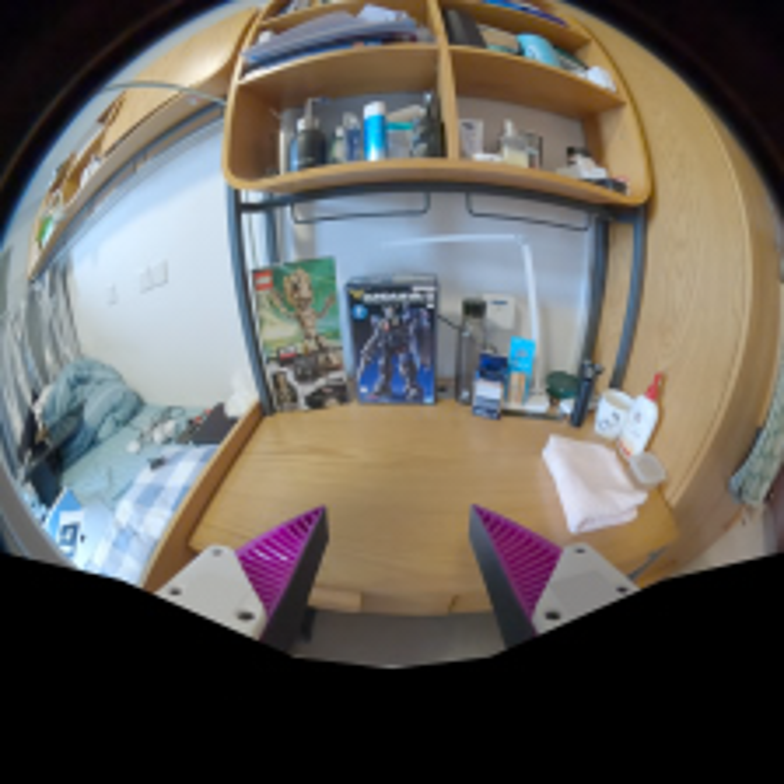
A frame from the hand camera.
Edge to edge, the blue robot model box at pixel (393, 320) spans 179 millimeters.
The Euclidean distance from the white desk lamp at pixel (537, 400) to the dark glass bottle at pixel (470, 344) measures 227 millimeters.
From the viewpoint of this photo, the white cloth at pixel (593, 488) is 419 millimeters away.
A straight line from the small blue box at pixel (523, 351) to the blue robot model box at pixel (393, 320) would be 296 millimeters long.
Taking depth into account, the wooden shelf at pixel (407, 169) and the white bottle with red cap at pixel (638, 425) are 666 millimeters apart.
